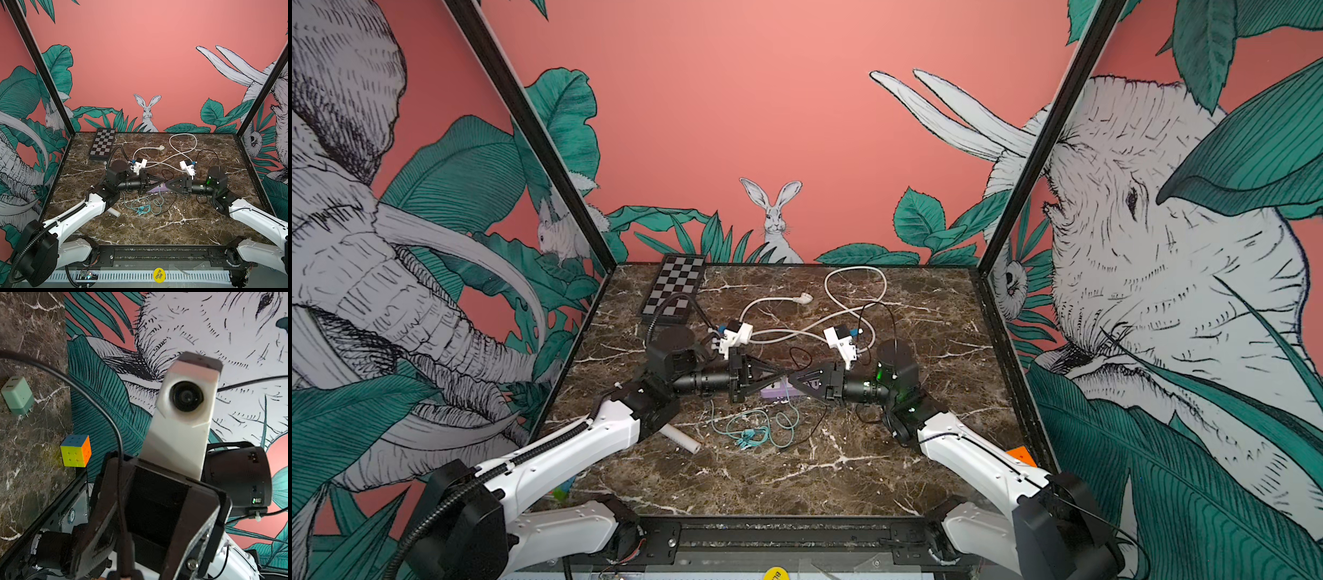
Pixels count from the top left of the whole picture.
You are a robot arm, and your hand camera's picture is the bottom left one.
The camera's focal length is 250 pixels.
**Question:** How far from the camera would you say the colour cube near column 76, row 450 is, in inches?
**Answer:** around 23.1 inches

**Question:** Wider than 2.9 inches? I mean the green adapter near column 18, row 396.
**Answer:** no

